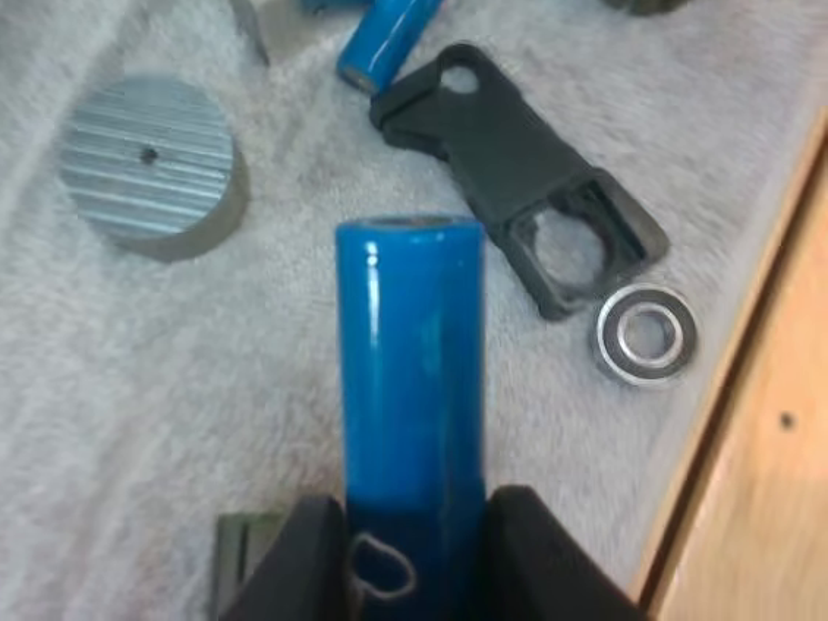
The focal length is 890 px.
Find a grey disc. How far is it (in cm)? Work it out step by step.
Position in the image: (151, 167)
Edge pixels: (114, 84), (191, 257)
Apparent size = sqrt((191 - 114)**2 + (257 - 84)**2) = 189 px
Actual size ~ 5.5 cm
Depth = focal length * actual size / apparent size = 890 * 5.5 / 189 = 25.9 cm
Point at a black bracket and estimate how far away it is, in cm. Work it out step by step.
Position in the image: (513, 167)
Edge pixels: (420, 69), (615, 286)
Apparent size = sqrt((615 - 420)**2 + (286 - 69)**2) = 292 px
Actual size ~ 8.9 cm
Depth = focal length * actual size / apparent size = 890 * 8.9 / 292 = 27.1 cm
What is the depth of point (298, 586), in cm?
7.6
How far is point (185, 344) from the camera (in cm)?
27.5
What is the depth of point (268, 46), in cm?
27.4
